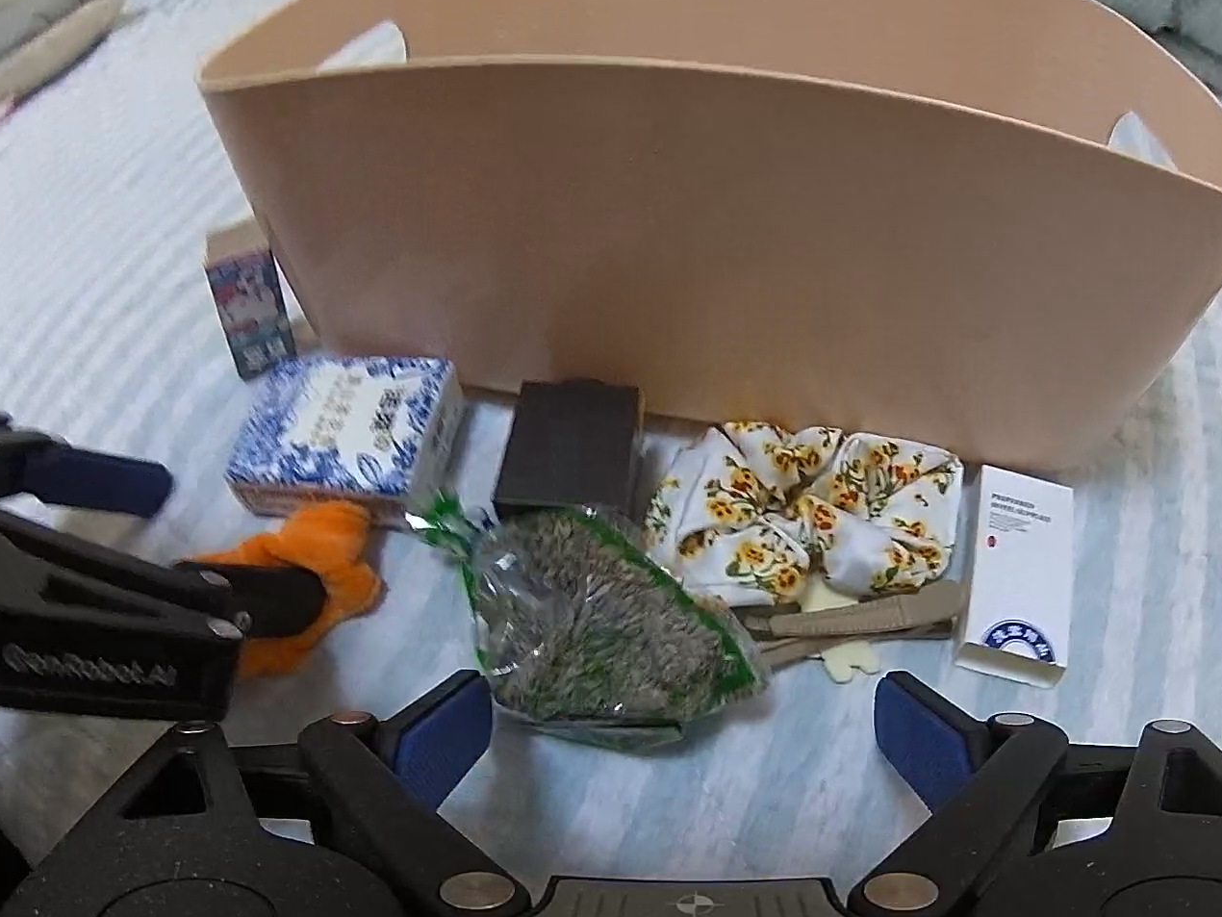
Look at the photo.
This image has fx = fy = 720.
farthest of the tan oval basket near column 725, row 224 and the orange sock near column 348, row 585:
orange sock
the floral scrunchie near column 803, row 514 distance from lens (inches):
7.1
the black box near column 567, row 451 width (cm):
3.4
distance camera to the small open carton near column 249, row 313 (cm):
19.7
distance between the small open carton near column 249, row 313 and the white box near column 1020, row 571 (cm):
24.8
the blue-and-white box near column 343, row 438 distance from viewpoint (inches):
7.1
